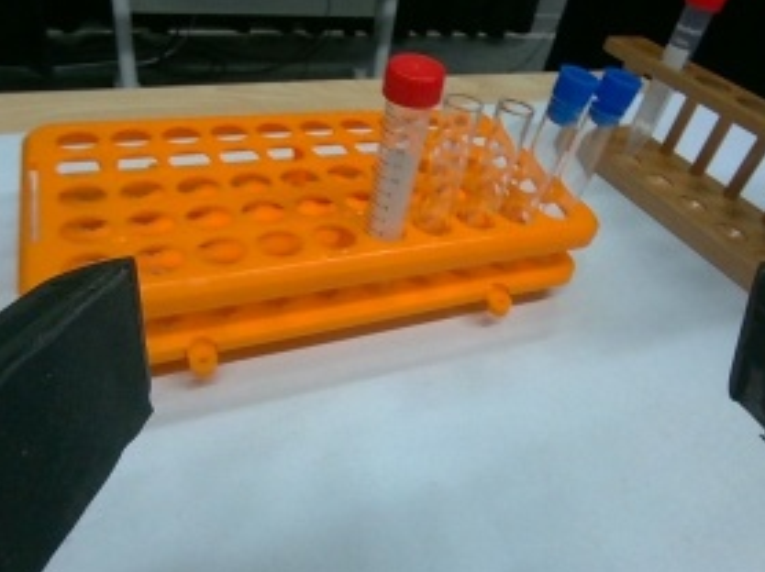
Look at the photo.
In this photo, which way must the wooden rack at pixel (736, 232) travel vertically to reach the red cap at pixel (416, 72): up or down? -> Up.
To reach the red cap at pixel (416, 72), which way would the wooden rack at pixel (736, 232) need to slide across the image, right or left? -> Left.
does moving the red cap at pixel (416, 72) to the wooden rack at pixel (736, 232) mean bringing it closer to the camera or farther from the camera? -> Farther.
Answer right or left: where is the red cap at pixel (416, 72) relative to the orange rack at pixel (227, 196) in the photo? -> Right.
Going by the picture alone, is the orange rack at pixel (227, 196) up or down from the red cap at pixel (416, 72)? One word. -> Down.
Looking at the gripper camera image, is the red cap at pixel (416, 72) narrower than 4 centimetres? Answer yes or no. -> Yes.
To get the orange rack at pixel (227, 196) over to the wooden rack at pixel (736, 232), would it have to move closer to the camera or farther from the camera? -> Farther.
